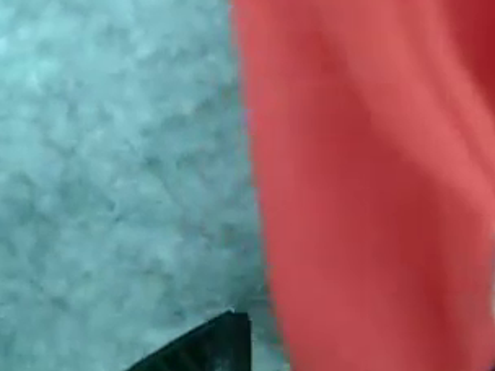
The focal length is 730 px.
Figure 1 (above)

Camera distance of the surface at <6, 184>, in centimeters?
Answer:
10.9
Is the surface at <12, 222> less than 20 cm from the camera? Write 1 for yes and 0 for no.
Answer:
1
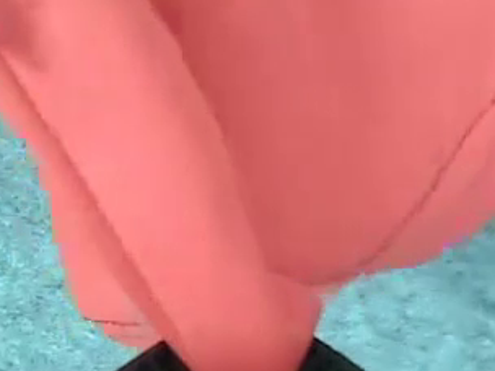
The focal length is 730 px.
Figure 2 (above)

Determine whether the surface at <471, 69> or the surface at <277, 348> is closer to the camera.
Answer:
surface at <277, 348>
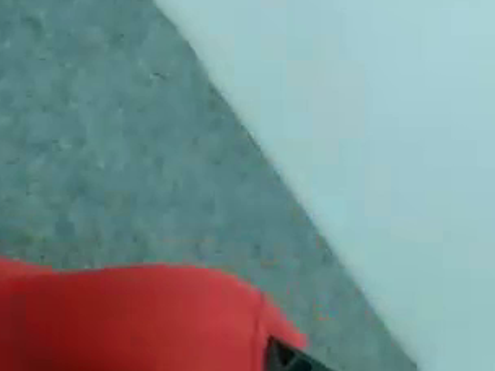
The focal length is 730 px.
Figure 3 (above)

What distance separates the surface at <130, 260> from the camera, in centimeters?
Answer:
46.3
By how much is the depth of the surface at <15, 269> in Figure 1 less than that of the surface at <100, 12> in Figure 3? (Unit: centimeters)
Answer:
36.1
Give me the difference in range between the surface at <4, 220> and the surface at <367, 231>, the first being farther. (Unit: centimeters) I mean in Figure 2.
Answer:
3.6
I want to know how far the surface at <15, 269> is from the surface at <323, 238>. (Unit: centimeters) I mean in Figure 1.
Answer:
5.1
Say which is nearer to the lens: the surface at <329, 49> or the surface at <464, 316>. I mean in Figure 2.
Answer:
surface at <329, 49>
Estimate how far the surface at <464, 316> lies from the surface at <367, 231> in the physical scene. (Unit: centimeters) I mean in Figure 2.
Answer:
5.3
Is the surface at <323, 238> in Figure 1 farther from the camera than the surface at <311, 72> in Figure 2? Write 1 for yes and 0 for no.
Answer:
0
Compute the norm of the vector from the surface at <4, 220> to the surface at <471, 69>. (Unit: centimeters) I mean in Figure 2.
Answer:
13.0
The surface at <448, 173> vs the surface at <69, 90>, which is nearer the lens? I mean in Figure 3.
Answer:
surface at <69, 90>
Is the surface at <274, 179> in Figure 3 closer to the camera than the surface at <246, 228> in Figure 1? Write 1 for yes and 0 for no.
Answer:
0
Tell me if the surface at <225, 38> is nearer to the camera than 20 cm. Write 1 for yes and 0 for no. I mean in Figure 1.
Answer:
1
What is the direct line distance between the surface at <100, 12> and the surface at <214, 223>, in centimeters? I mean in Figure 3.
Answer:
16.0
